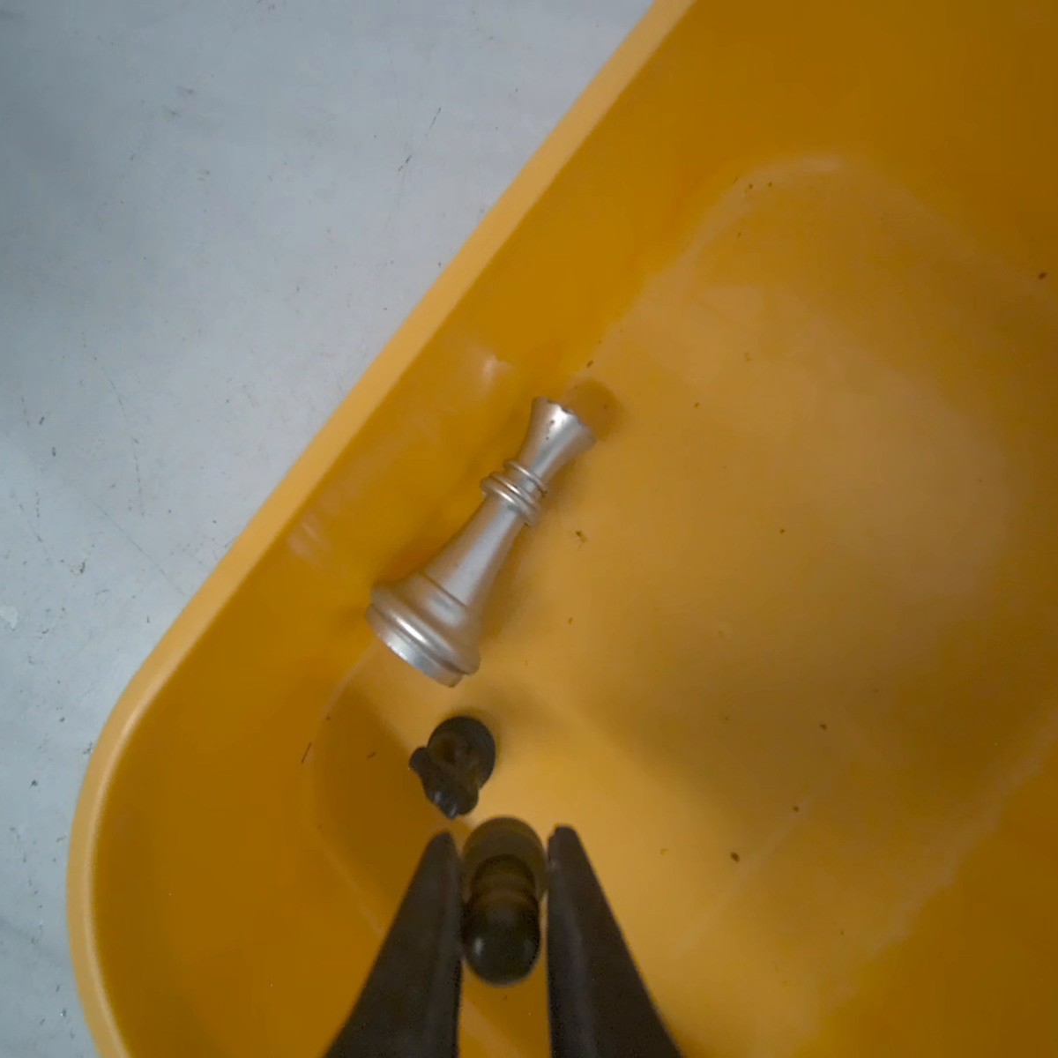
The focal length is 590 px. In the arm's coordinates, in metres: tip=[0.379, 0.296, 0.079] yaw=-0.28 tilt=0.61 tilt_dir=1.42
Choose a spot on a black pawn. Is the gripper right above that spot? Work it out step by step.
Black pawn: at (500, 915)
Going straight down, the gripper lands at: (501, 866)
Gap right in the image ≈ 0.001 m
Gap up in the image ≈ -0.002 m
Image right, in the arm's axes = (cos(yaw), sin(yaw)) = (cos(-0.28), sin(-0.28)) = (0.961, -0.276)
Image up, in the arm's axes = (-sin(yaw), cos(yaw)) = (0.276, 0.961)
Move = gap right × image right + gap up × image up = 0.001 × (0.961, -0.276) + (-0.002) × (0.276, 0.961) = (0.000, -0.002) m
New position = tip + move = (0.379, 0.296) + (0.000, -0.002) = (0.379, 0.294) m
Length of the move = √(0.000² + (-0.002)²) = 0.002 m
Lined up (within 0.02 m)? 0.002 < 0.02, so yes
